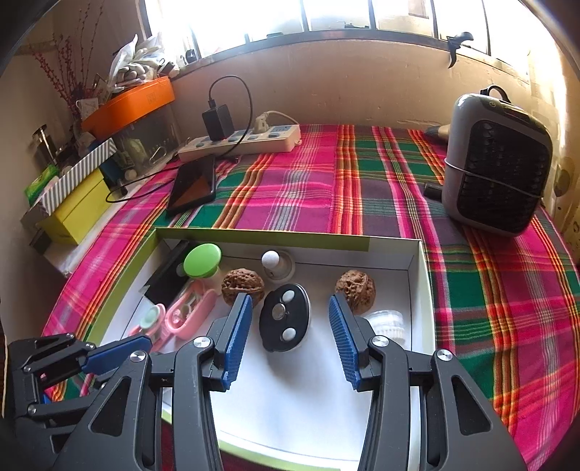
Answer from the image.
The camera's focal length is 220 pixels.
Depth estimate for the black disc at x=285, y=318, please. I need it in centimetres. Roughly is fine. 12 cm
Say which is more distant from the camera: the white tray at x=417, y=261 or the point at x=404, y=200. The point at x=404, y=200
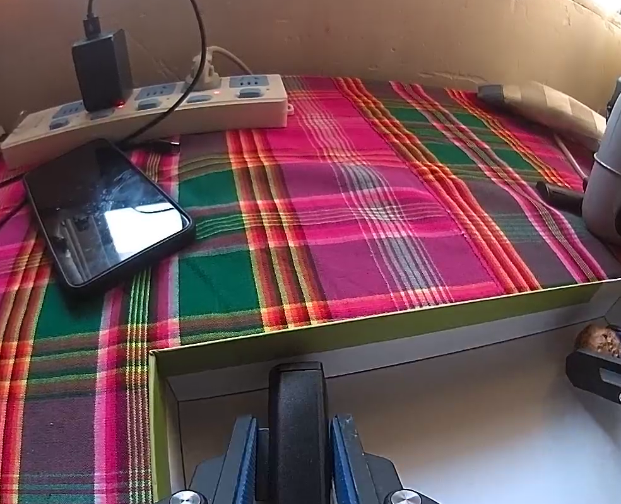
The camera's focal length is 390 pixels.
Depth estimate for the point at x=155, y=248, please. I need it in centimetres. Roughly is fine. 19 cm
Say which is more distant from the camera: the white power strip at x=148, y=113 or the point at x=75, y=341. The white power strip at x=148, y=113
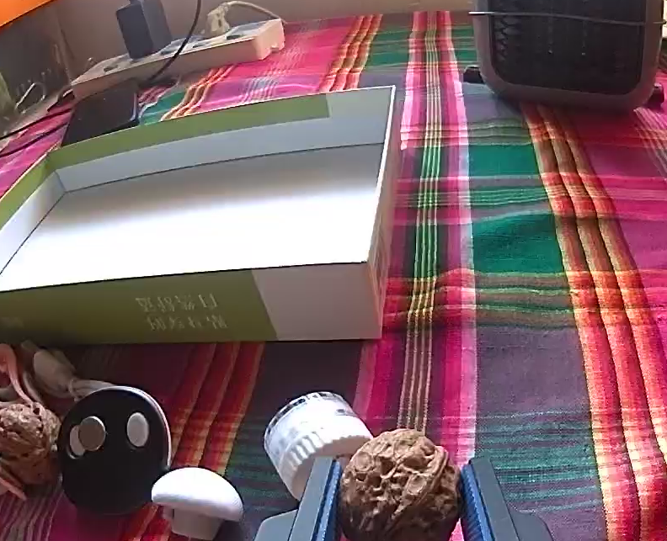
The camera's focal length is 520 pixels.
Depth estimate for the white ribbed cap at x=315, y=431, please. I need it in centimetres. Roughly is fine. 13 cm
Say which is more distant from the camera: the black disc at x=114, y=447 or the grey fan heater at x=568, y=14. The grey fan heater
